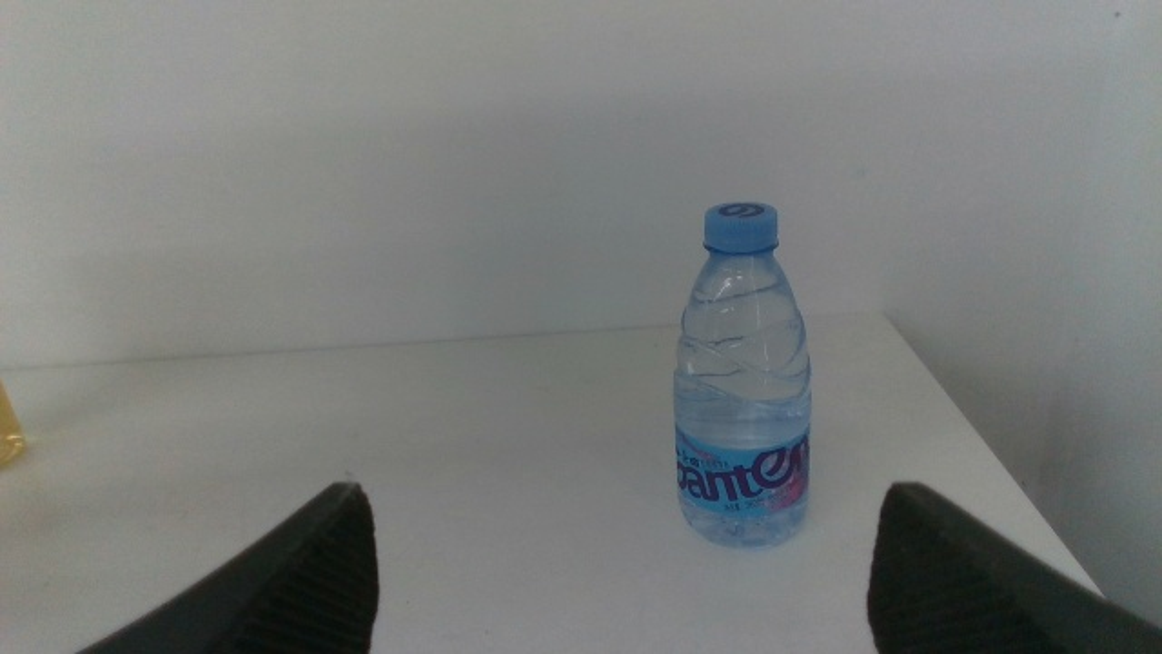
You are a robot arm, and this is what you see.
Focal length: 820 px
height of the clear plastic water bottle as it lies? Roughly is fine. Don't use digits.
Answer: one hundred sixty-nine millimetres
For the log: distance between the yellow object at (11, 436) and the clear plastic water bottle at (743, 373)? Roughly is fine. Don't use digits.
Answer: four hundred eighty-one millimetres
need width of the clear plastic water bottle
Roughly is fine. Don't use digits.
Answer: sixty-three millimetres
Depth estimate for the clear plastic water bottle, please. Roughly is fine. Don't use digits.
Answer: three hundred sixty-nine millimetres
